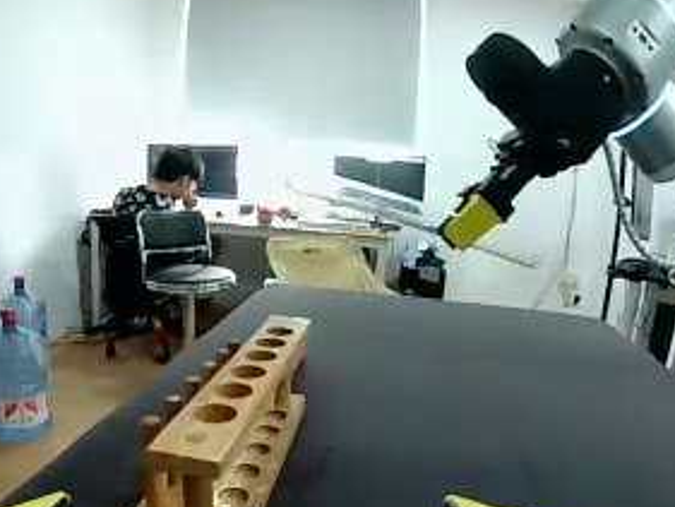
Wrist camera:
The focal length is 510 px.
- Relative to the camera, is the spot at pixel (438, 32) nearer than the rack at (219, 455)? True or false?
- false
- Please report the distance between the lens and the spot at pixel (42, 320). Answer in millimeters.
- about 2074 millimeters
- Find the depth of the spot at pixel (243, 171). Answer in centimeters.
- about 299.2 centimeters
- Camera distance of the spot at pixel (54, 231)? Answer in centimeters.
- about 244.8 centimeters
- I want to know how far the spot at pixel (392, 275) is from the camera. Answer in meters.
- about 2.886 meters
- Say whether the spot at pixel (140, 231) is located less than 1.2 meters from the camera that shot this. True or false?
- false
